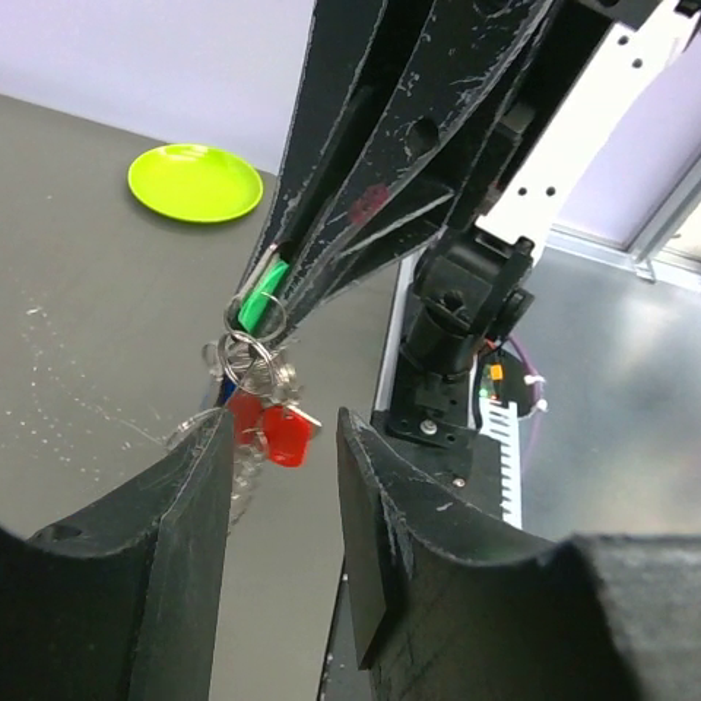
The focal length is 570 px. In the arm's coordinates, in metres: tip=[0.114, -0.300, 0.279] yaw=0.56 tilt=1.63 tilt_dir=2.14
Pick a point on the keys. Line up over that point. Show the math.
Keys: at (269, 424)
Where the gripper would land: (218, 685)
Gap right in the image: about -0.002 m
Gap up in the image: about 0.014 m
Image right, in the arm's axes = (cos(yaw), sin(yaw)) = (cos(0.56), sin(0.56)) = (0.847, 0.531)
Image up, in the arm's axes = (-sin(yaw), cos(yaw)) = (-0.531, 0.847)
Move = gap right * image right + gap up * image up = -0.002 * (0.847, 0.531) + 0.014 * (-0.531, 0.847) = (-0.009, 0.011) m
Target = tip + move = (0.114, -0.300) + (-0.009, 0.011) = (0.105, -0.289) m
Distance to move = sqrt((-0.009)^2 + 0.011^2) = 0.014 m
Lined up to begin with (within 0.02 m)? 0.014 < 0.02, so yes
